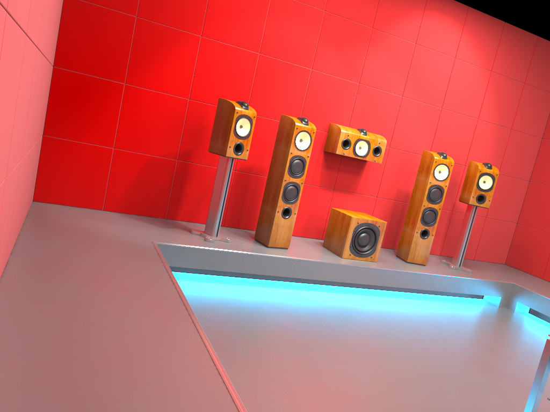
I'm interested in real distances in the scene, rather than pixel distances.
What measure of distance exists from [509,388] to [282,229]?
1.86 meters

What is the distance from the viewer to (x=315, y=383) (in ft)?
7.48

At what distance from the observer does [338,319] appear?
322 centimetres

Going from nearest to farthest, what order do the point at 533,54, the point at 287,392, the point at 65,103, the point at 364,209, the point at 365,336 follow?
the point at 287,392, the point at 365,336, the point at 65,103, the point at 364,209, the point at 533,54

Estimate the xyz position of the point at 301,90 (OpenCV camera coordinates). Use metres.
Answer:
(0.23, -1.01, 4.17)

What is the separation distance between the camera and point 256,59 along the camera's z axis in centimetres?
396

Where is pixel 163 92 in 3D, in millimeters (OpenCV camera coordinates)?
(-878, -891, 3735)

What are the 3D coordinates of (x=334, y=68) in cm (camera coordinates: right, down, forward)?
(53, -123, 424)

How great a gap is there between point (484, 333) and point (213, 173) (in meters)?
2.49

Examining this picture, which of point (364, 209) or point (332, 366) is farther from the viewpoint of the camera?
point (364, 209)

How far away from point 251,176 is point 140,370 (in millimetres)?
2716

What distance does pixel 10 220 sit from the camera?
2.09 m

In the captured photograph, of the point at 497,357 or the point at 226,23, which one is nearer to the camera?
the point at 497,357

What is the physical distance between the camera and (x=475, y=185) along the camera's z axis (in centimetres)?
447

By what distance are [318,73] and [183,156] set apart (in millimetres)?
1392

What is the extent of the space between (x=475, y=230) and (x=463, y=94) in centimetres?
151

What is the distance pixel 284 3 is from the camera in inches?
155

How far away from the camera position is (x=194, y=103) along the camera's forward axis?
3845 mm

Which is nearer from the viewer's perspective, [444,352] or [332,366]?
[332,366]

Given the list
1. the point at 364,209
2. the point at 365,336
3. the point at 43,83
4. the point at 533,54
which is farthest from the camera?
the point at 533,54

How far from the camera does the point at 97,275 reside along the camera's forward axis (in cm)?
235

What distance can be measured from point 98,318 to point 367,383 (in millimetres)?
1346

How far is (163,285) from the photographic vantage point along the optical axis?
7.91 ft
